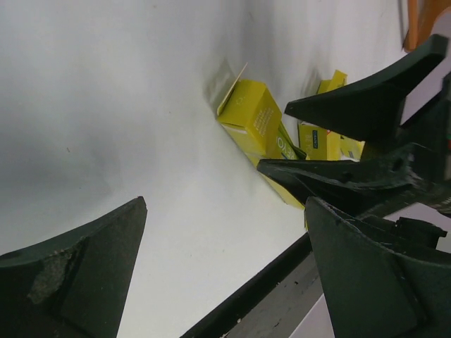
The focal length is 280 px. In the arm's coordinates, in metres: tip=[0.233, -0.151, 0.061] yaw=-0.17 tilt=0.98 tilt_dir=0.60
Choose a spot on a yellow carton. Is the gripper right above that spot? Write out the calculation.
Yellow carton: pixel (249, 114)
Spot straight below the gripper: (166, 183)
Error right in the image ≈ 0.054 m
Error up in the image ≈ 0.044 m
Image right, in the arm's axes = (cos(yaw), sin(yaw)) = (cos(-0.17), sin(-0.17)) = (0.986, -0.169)
Image up, in the arm's axes = (-sin(yaw), cos(yaw)) = (0.169, 0.986)
Move = error right * image right + error up * image up = 0.054 * (0.986, -0.169) + 0.044 * (0.169, 0.986) = (0.061, 0.034) m
New position = tip + move = (0.233, -0.151) + (0.061, 0.034) = (0.294, -0.117) m
Distance to move = sqrt(0.061^2 + 0.034^2) = 0.070 m
Lined up (within 0.02 m)? 0.070 >= 0.02, so no
